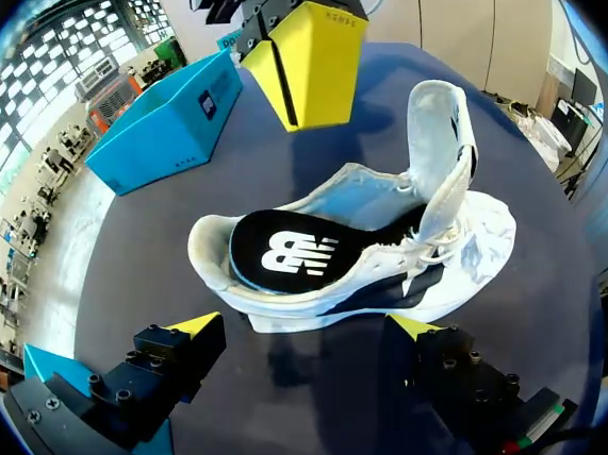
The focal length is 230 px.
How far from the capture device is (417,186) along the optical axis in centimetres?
13.4

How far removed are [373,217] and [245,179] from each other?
226 millimetres

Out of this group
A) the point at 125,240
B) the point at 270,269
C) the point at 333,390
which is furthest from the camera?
the point at 125,240

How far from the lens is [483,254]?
11.9 cm

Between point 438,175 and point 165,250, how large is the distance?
341mm

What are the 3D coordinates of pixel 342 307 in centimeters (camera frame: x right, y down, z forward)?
(2.6, 5.4, 14.3)

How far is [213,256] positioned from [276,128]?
0.322 meters

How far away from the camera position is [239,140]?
1.278 feet

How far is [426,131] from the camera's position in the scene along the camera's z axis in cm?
10.1

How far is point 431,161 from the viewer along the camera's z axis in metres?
0.111

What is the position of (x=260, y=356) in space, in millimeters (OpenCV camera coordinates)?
(-43, 126, 191)

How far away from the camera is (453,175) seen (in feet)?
0.207

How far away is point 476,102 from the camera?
1.101ft

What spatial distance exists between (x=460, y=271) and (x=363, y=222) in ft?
0.281

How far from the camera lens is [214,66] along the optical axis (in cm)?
38.9

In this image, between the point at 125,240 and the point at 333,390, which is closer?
the point at 333,390

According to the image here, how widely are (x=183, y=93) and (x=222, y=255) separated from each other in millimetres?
326

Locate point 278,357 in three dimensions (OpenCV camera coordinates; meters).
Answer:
(-0.024, 0.124, 0.188)

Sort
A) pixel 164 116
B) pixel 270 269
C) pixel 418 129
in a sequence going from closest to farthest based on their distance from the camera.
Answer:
pixel 418 129 → pixel 270 269 → pixel 164 116

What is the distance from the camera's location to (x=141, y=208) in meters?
0.364

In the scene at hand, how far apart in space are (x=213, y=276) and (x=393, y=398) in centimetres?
18.2

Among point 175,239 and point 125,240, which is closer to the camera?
point 175,239
